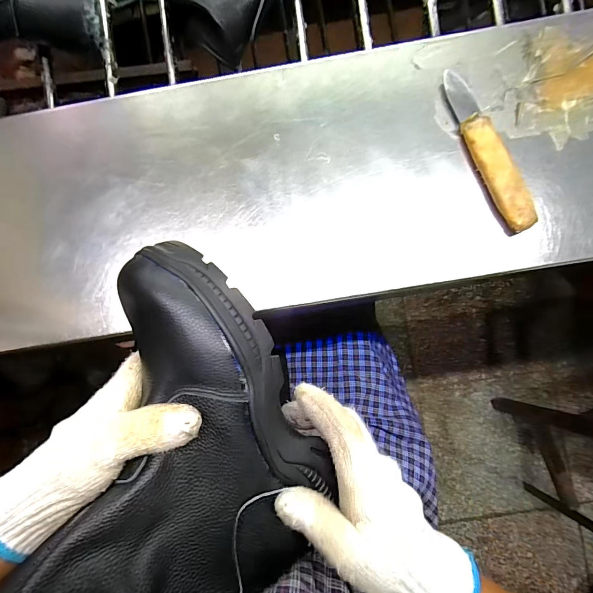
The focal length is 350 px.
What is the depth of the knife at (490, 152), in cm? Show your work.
Edges: (445, 70), (528, 229)
Real span parallel to the image plane ≈ 16.6 cm
Span in the image = sqrt((528 - 445)^2 + (229 - 70)^2) = 179 px
Depth = focal length * real span / span in the image = 350 * 16.6 / 179 = 32.5 cm
